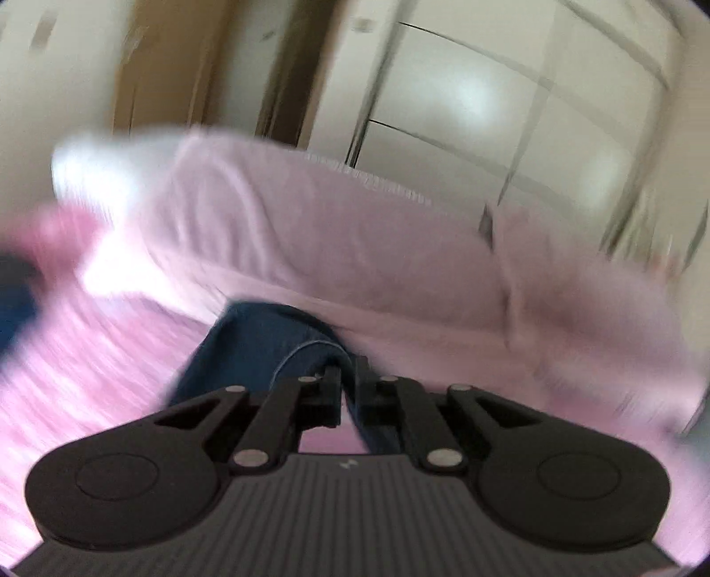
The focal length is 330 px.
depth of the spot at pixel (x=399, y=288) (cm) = 46
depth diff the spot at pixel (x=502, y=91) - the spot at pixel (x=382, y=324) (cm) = 96
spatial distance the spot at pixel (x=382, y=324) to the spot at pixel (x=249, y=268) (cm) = 19
